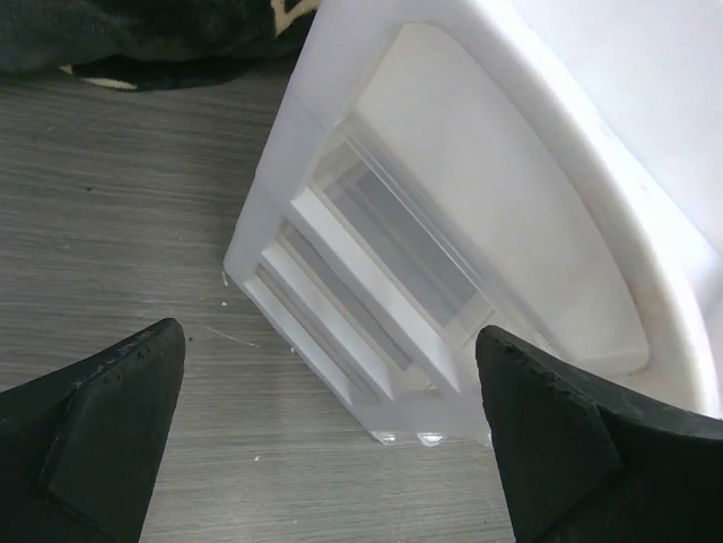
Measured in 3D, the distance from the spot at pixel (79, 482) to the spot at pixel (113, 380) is 20 mm.
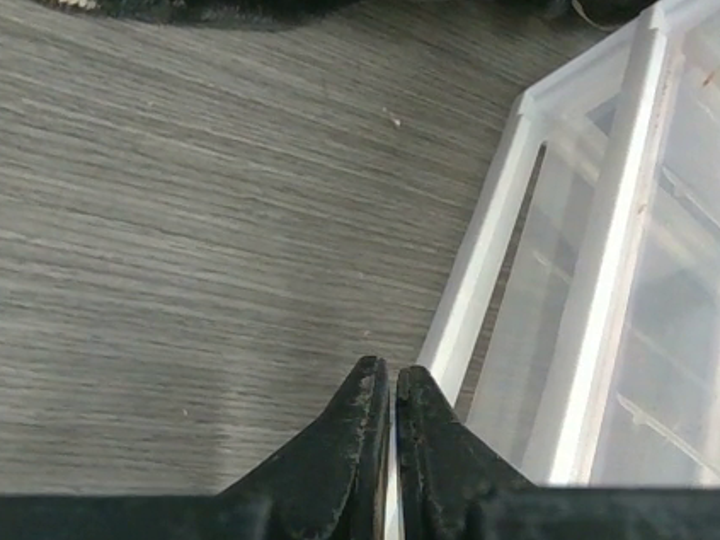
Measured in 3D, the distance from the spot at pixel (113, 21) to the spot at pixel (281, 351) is 109 mm.
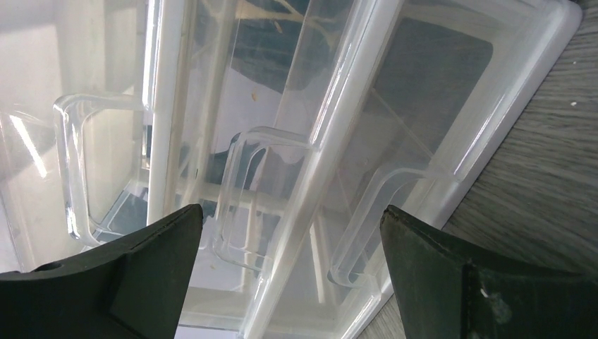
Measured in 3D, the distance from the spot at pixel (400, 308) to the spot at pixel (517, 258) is 46 mm.
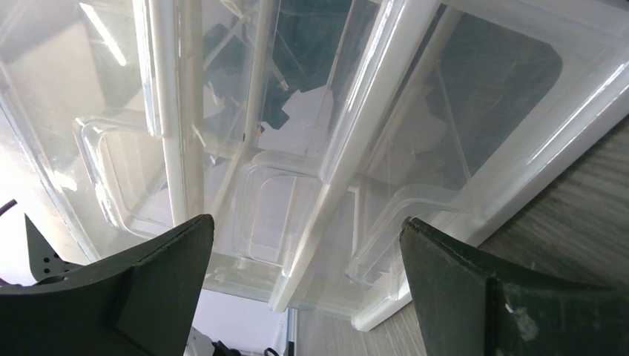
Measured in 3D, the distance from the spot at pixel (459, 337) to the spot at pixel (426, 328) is 28 mm.
